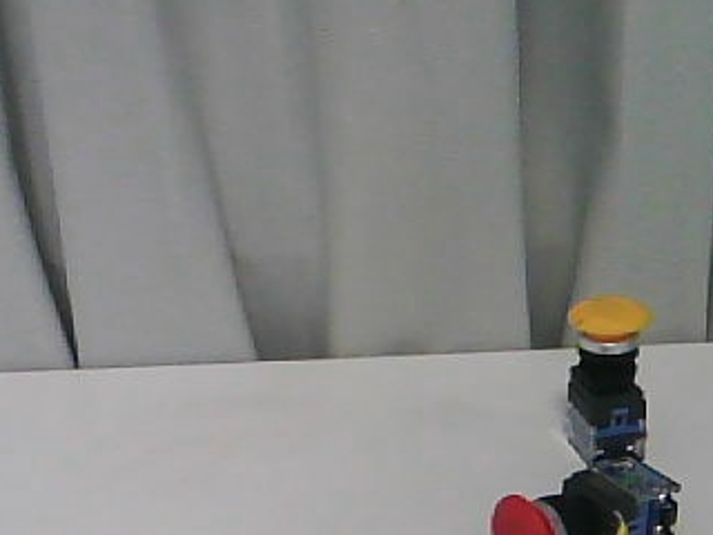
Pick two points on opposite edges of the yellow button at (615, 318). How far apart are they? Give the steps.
True span ≈ 3.9 cm
Endpoints: (569, 318), (651, 318)
Span in the image = 651 - 569 = 82 px
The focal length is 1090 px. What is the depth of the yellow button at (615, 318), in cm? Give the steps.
Distance from the camera = focal length * true span / span in the image = 1090 * 3.9 / 82 = 51.8 cm
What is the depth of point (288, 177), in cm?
64.7
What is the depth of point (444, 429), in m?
0.593
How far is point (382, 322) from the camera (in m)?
0.676
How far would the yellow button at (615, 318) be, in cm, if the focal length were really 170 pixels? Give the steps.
Distance from the camera = focal length * true span / span in the image = 170 * 3.9 / 82 = 8.1 cm
